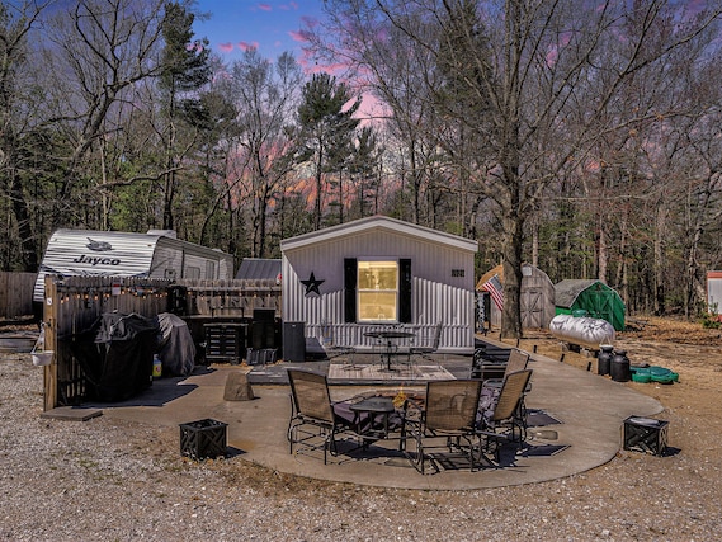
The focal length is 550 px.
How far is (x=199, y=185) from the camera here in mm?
32274

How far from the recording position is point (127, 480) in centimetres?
477

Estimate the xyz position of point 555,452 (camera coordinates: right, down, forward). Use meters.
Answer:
(2.03, 1.90, 5.74)

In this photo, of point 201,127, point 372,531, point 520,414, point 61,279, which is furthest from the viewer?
point 201,127

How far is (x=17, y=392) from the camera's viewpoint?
27.6 feet

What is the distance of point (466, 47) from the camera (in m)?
16.0

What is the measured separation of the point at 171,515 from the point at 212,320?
819 cm

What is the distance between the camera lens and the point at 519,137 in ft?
54.3

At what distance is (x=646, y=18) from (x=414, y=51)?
6423mm

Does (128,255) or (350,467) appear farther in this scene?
(128,255)

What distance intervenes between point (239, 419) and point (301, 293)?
4.73m

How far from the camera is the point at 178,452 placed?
5.60m

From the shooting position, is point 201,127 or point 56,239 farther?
point 201,127

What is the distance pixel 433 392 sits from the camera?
16.6ft

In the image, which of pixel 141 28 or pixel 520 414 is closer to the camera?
pixel 520 414

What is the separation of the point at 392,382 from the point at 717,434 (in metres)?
4.55

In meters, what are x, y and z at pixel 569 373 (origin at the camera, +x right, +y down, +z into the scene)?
(4.05, 2.00, 10.68)

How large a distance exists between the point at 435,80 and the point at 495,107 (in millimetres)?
2204

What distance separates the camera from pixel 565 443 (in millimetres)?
6075

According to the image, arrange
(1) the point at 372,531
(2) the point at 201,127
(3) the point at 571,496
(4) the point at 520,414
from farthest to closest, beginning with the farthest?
1. (2) the point at 201,127
2. (4) the point at 520,414
3. (3) the point at 571,496
4. (1) the point at 372,531

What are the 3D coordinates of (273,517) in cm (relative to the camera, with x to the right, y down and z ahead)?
(-66, 184, 407)

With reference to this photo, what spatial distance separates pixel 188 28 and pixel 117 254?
18783 millimetres

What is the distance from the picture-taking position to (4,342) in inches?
490
